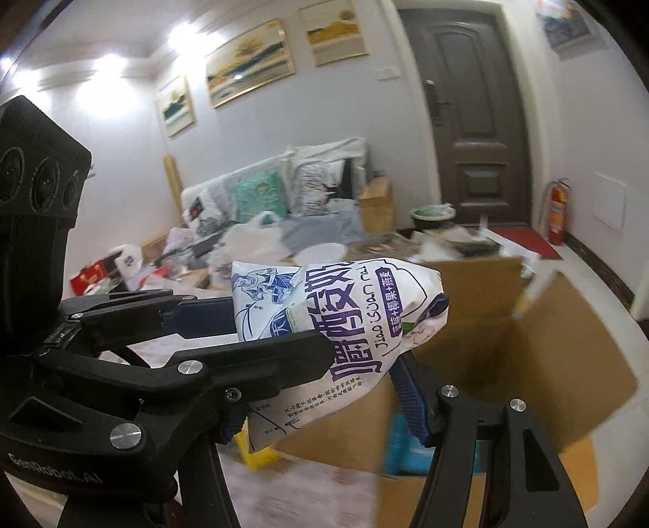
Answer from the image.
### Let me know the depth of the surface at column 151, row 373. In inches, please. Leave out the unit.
1.8

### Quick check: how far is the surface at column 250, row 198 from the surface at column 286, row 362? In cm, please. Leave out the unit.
184.4

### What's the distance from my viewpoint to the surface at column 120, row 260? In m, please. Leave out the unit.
1.411

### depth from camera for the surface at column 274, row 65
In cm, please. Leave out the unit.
138.8

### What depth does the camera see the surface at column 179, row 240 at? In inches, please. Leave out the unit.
72.9

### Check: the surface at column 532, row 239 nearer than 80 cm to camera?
no

